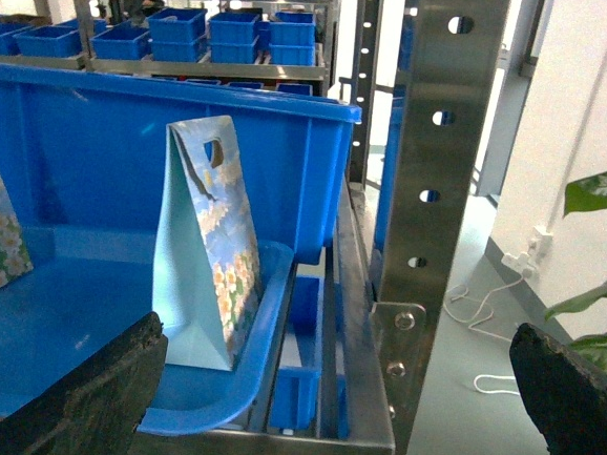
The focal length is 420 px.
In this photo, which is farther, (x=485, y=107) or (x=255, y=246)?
(x=255, y=246)

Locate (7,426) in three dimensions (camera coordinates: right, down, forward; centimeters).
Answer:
(-4.6, 3.1, 6.4)

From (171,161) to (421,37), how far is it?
154 mm

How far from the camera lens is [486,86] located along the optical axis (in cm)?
24.4

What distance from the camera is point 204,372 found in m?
0.27

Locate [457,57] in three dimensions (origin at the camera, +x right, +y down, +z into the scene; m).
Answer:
(0.086, -0.095, 0.236)

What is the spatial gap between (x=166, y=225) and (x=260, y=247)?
188 mm

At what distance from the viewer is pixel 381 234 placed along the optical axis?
31.0cm

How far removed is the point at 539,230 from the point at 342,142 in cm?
141.2

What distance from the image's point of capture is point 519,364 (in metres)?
0.10

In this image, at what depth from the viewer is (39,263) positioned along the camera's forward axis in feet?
1.35

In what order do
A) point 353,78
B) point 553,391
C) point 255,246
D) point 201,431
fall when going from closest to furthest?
point 553,391 < point 201,431 < point 255,246 < point 353,78

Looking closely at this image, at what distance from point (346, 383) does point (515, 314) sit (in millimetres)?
1754

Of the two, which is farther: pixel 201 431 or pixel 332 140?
pixel 332 140

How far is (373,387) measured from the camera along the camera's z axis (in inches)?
9.23

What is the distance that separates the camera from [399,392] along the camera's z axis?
0.34 metres

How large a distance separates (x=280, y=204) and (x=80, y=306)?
0.20 metres

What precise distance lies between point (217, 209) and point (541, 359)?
21.8 cm

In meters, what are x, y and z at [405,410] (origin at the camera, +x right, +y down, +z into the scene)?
(0.086, 0.155, 0.353)

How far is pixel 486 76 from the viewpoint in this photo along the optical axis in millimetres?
240

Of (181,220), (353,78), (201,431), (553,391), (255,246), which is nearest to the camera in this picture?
(553,391)

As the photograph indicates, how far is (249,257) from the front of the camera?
1.102 feet

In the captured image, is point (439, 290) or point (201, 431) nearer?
point (201, 431)
